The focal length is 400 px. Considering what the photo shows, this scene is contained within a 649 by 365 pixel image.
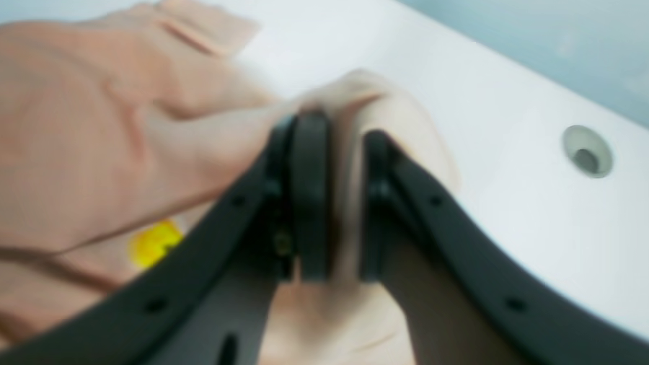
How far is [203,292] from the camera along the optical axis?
0.206 ft

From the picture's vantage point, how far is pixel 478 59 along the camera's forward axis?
1.523 feet

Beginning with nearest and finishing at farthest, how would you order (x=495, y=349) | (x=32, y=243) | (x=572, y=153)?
(x=495, y=349) < (x=32, y=243) < (x=572, y=153)

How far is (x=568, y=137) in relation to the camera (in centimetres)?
45.4

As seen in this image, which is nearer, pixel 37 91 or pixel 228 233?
pixel 228 233

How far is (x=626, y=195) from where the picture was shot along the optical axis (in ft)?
1.447

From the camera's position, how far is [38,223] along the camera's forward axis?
30.9 centimetres

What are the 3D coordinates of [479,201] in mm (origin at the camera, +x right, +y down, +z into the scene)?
(159, 19, 399)

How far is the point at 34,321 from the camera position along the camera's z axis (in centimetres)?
29.0

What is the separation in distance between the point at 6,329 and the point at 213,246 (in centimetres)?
30.5

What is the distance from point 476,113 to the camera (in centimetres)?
43.6

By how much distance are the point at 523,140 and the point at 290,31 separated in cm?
28.6

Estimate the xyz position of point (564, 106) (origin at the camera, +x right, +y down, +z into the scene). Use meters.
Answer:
(0.296, -0.094, 0.470)

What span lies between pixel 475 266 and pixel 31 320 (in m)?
0.334

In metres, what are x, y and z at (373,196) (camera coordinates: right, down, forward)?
(0.011, 0.003, 0.091)

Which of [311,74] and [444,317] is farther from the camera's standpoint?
[311,74]

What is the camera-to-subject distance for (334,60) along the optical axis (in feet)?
1.379

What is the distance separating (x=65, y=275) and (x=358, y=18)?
1.234 feet

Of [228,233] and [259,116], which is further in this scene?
[259,116]

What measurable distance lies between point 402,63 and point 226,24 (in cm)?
19.5

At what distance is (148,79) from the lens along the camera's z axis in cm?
36.5

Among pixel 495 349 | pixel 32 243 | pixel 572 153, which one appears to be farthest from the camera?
pixel 572 153

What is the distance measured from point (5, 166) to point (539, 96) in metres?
0.541
